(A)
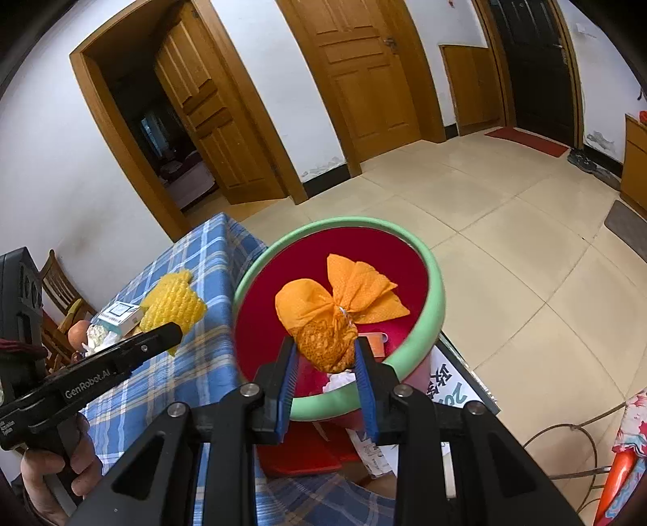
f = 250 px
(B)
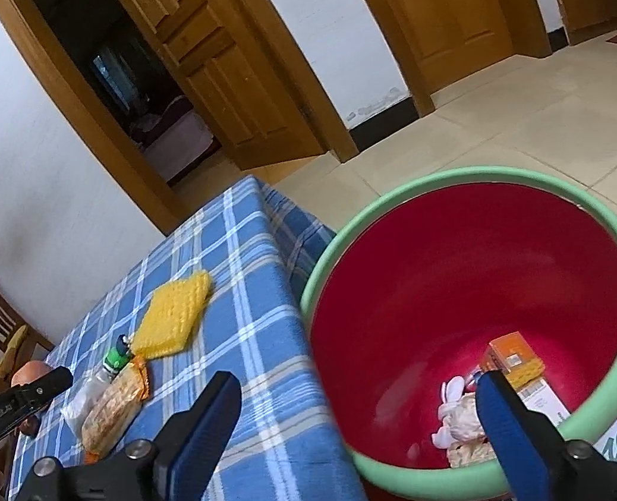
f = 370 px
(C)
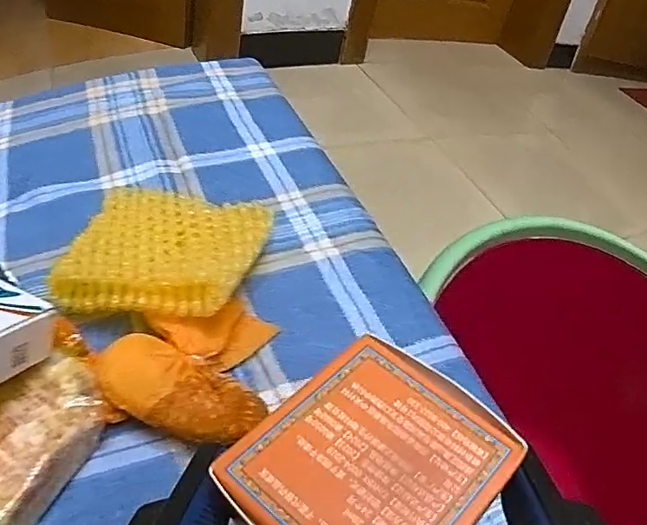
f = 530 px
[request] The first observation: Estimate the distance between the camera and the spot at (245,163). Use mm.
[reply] 1749 mm
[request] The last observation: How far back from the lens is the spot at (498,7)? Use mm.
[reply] 2010 mm
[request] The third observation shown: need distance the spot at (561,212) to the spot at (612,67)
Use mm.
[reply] 1455 mm
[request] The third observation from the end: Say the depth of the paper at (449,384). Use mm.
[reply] 340 mm
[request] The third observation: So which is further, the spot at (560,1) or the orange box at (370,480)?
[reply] The spot at (560,1)
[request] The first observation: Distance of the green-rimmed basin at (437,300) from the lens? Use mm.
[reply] 180 mm
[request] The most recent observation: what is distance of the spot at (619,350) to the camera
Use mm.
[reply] 352 mm
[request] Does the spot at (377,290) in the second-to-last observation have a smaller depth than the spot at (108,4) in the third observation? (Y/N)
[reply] Y
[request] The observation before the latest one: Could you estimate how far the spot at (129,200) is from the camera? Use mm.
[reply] 1532 mm
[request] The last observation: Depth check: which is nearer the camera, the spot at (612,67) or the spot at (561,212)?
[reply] The spot at (561,212)
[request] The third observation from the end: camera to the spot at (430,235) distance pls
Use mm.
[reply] 1015 mm
